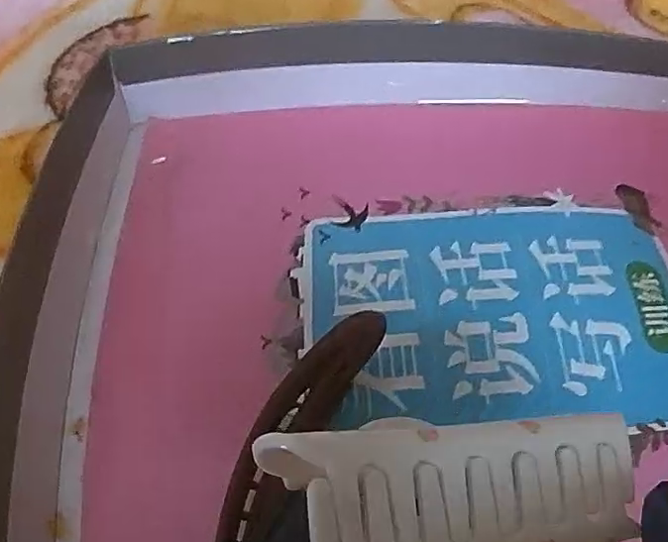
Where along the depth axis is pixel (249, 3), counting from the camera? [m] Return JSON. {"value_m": 0.30}
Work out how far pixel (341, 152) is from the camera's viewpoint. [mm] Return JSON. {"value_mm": 226}
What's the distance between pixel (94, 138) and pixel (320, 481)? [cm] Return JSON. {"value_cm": 17}
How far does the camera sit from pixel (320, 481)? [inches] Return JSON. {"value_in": 3}
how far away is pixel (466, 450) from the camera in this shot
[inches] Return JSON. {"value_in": 4}
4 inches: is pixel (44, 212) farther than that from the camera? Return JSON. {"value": true}
